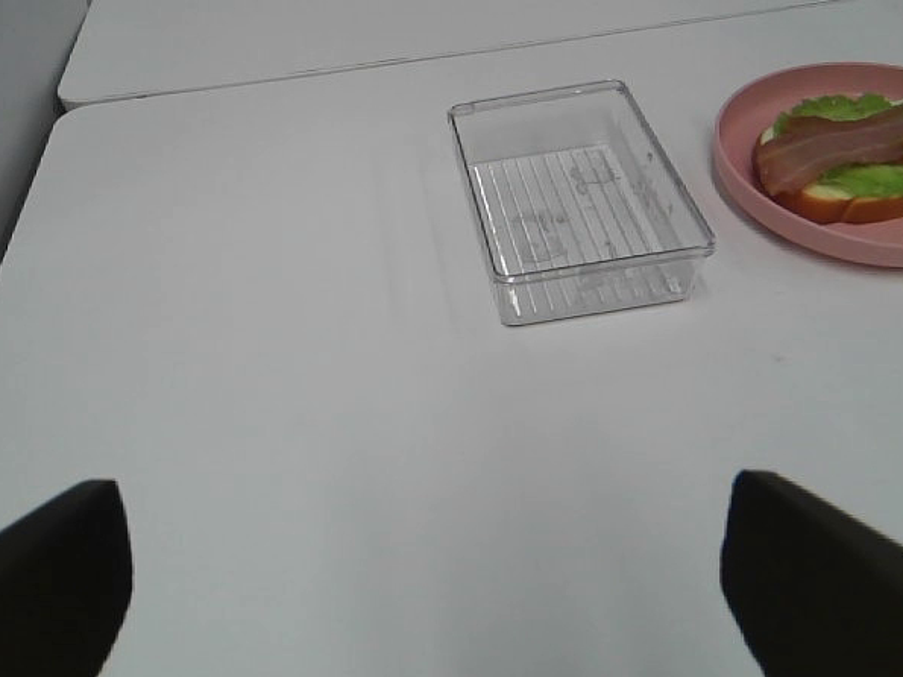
> How much does the wrist need to advance for the fingertips to be even with the plate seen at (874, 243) in centimetres? Answer in JSON.
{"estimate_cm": 34.7}
> For the plate, what's the left/right correction for the gripper in centimetres? Answer in JSON. Use signs: + is right.
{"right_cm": 28.1}
